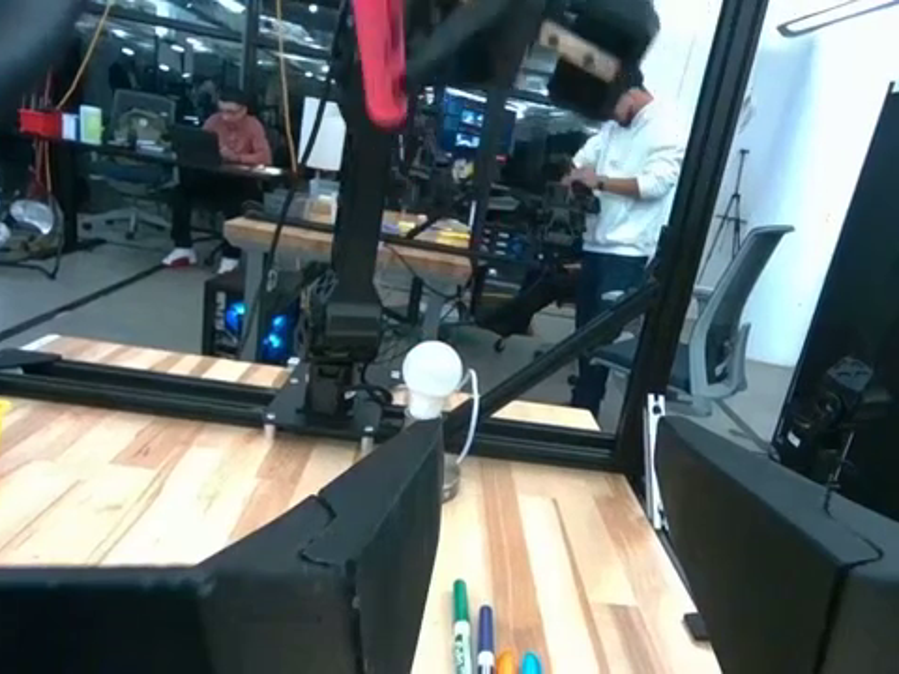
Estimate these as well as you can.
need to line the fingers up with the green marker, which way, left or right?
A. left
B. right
A

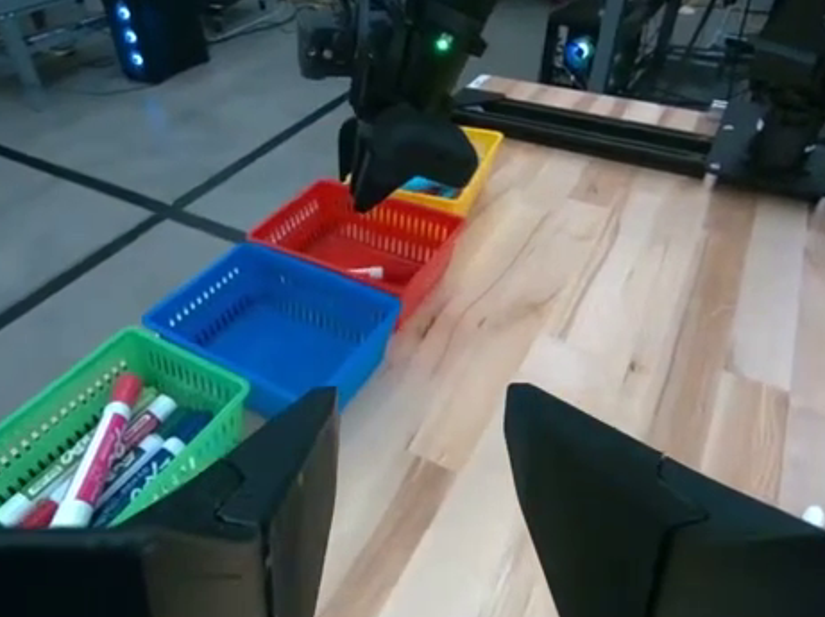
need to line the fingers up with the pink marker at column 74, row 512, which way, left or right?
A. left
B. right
A

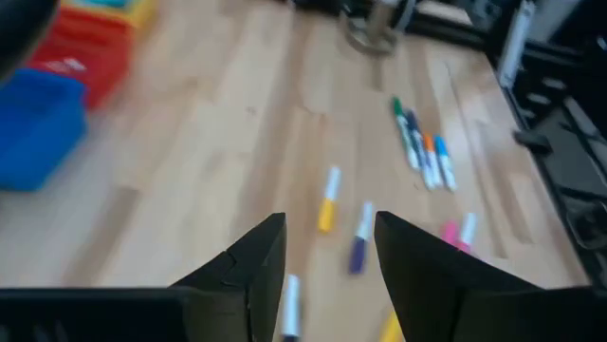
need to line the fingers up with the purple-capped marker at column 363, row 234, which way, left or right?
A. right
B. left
A

